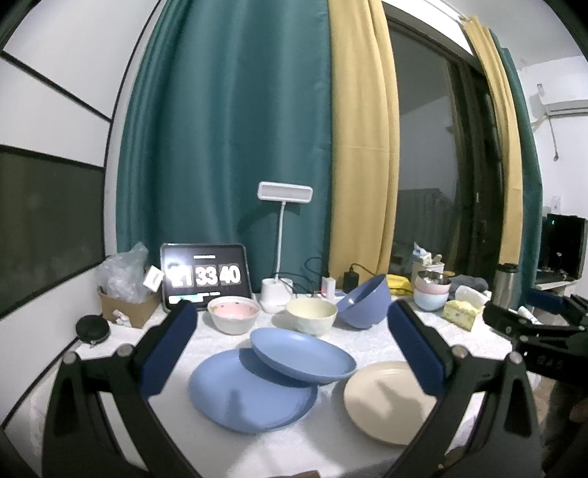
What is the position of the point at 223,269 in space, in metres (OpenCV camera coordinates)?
(-0.196, 0.084, 0.615)

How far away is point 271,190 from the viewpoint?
1.940ft

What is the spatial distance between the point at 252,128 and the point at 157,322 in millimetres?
595

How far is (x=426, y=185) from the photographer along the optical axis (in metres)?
1.29

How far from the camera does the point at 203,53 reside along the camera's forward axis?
1.675ft

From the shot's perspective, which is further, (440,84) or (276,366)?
(440,84)

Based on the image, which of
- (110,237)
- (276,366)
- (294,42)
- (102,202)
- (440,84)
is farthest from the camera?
(440,84)

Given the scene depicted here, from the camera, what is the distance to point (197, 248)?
1.956ft

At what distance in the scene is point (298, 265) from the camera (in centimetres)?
72.8

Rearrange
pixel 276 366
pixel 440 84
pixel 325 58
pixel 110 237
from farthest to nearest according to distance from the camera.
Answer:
pixel 440 84 > pixel 325 58 > pixel 110 237 > pixel 276 366

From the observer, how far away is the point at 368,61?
580 millimetres

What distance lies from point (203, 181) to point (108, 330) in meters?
0.47

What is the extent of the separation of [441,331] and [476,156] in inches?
42.96

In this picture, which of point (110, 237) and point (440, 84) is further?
point (440, 84)

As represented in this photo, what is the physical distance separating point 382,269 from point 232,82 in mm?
802

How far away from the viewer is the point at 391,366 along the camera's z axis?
1.144ft

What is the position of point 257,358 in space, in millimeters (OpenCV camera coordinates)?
(-66, 220, 379)

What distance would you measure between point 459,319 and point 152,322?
78.5cm

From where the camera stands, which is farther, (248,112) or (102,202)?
(248,112)

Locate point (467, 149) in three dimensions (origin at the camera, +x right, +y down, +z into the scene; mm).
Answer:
(1096, -563, 1070)

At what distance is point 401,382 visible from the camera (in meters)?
0.32

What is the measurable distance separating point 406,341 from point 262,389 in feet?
1.00

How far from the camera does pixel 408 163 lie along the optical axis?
1.26 metres
